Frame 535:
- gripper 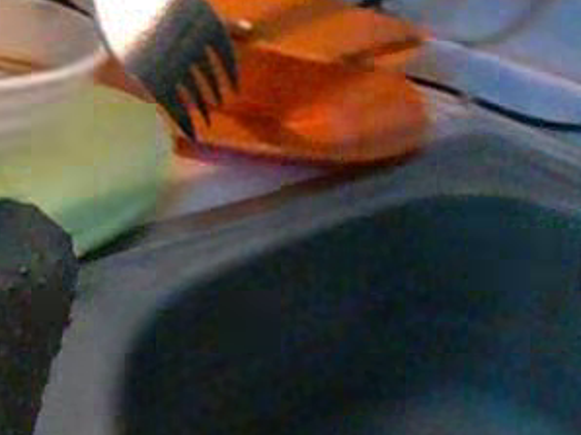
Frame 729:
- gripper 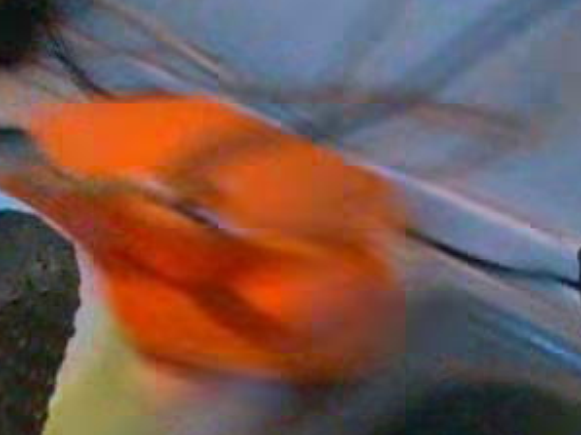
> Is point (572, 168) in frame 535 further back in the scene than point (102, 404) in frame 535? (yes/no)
Yes
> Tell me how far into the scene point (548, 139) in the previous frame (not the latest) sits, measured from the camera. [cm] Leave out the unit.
51.5
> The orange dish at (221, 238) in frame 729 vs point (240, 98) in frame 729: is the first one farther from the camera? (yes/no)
No
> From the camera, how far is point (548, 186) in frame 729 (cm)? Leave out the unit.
48.1
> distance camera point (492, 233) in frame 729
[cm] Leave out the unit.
50.9
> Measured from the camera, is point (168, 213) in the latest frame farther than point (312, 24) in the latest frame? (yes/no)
No
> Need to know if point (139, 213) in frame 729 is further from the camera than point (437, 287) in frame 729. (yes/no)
No
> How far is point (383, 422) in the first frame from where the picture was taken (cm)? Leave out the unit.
46.3
